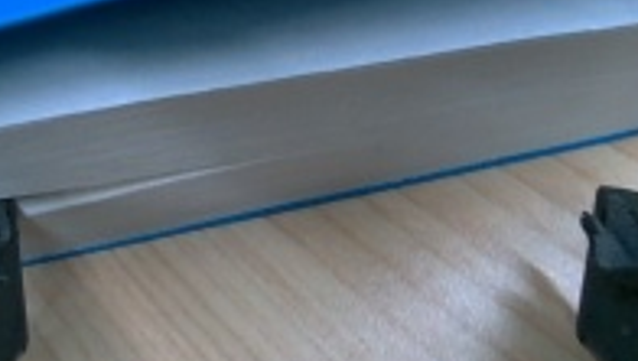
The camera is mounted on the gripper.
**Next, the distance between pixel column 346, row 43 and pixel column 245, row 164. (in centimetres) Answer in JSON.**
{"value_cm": 2.4}

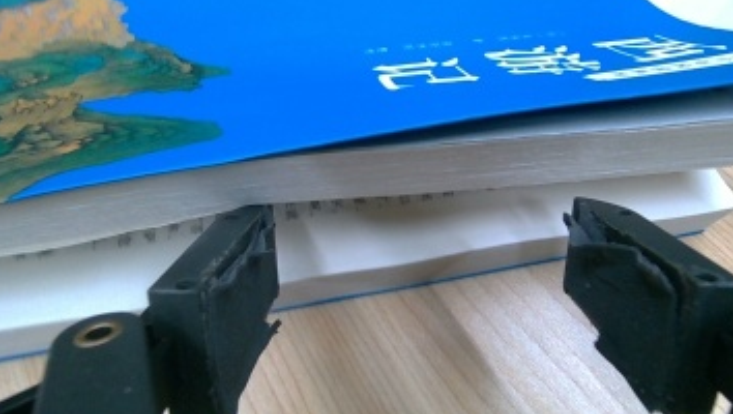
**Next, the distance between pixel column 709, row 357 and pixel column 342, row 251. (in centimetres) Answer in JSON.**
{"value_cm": 7.9}

